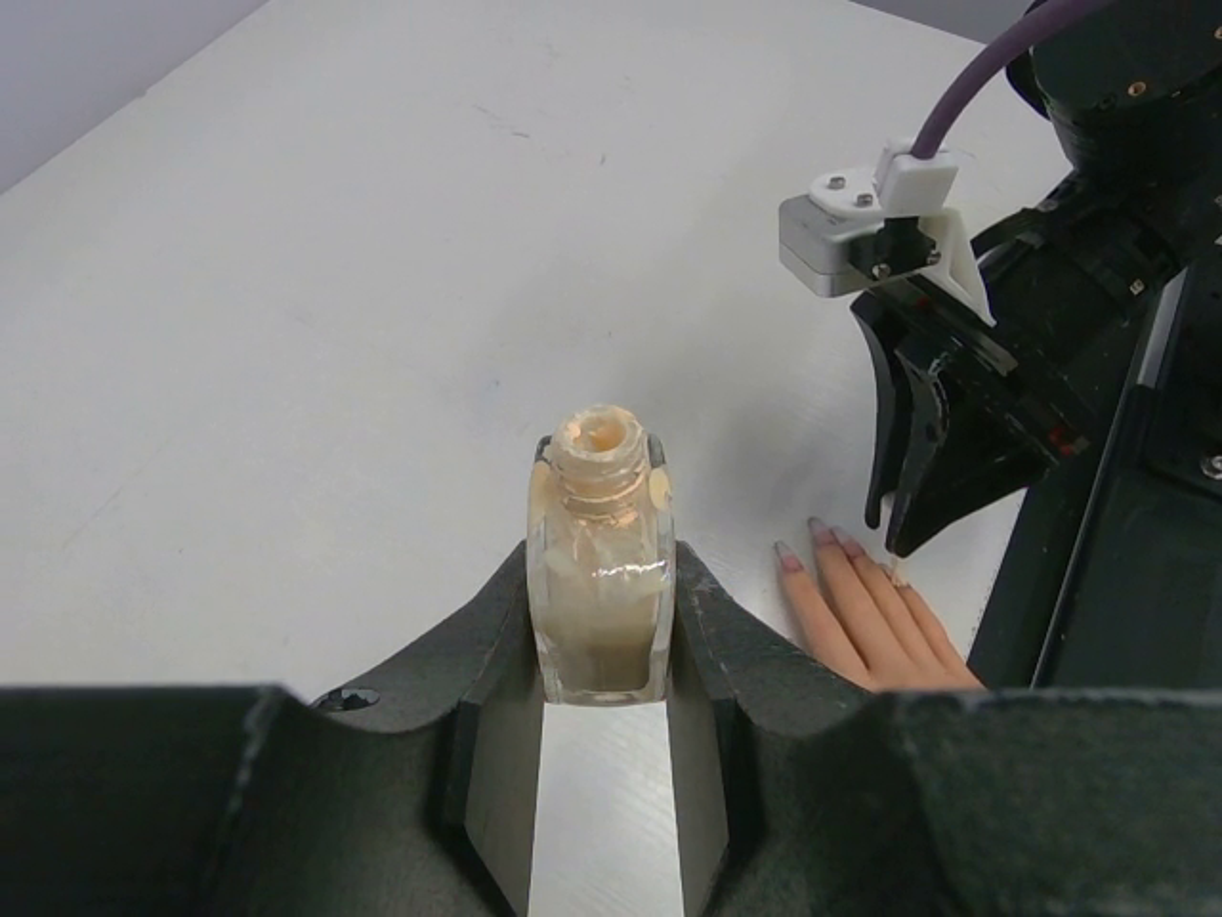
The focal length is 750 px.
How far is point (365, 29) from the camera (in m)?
0.614
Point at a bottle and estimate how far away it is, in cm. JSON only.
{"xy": [600, 530], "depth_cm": 11.1}
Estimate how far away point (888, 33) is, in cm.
61.6
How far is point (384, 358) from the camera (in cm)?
46.2
